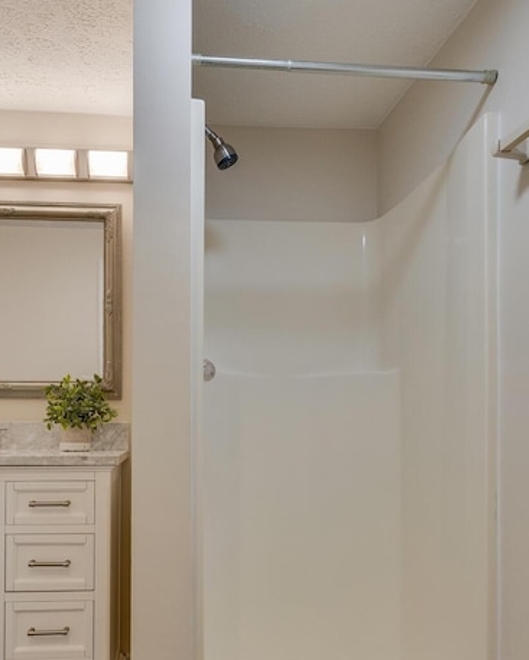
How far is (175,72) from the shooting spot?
146 cm

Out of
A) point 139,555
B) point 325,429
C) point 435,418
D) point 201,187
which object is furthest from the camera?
point 325,429

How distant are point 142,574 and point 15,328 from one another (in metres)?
1.33

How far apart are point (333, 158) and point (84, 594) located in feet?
6.47

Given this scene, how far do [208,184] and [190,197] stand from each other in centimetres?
111

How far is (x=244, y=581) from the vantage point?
206 cm

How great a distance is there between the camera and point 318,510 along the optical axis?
2.17 m

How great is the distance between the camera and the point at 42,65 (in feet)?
6.96

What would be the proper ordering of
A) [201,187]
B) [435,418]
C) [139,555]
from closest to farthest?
[139,555] < [201,187] < [435,418]

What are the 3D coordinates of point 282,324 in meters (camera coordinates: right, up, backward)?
(0.07, 0.01, -2.43)

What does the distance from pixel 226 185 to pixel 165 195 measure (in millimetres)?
1128

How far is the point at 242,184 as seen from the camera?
2518 millimetres

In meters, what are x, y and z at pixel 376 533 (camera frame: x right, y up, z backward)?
(0.42, -0.77, -2.12)

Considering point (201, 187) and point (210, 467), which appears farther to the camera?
point (210, 467)

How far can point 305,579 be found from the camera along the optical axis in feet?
6.88

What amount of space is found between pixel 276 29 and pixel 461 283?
99 cm

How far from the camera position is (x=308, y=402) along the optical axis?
2273 mm

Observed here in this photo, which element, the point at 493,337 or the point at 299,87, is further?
the point at 299,87

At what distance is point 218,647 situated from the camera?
1948 mm

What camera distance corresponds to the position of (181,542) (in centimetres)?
130

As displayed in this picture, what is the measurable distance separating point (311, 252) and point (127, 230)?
76cm

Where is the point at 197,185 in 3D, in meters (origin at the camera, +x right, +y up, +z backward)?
(-0.17, 0.34, -1.50)

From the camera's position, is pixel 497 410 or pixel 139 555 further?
pixel 497 410
